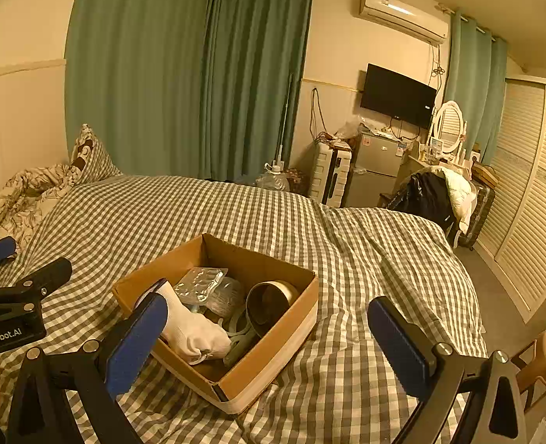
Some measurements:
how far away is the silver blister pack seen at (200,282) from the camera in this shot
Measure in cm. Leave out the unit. 33.7
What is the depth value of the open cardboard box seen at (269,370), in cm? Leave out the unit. 23.0
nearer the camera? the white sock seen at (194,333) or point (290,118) white sock seen at (194,333)
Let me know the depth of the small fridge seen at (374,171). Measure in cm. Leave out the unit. 185.3
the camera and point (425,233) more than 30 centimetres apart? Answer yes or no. Yes.
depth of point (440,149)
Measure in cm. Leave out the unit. 185.4
